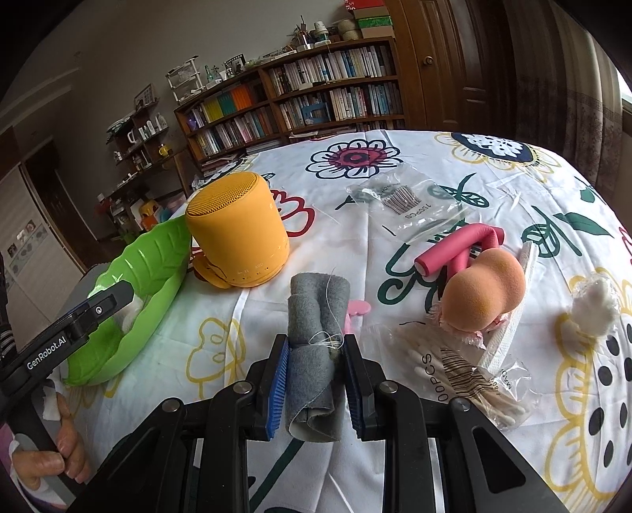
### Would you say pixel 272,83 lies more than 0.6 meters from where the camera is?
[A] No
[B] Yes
[B]

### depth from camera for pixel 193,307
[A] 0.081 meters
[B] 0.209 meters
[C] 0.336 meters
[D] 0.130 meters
[B]

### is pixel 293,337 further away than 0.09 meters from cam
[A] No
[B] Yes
[B]

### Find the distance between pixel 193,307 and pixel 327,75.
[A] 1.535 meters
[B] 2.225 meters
[A]

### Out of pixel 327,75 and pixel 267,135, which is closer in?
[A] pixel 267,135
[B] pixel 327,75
[B]

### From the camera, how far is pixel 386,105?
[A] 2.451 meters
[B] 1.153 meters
[B]

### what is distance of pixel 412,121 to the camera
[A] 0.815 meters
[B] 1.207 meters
[B]

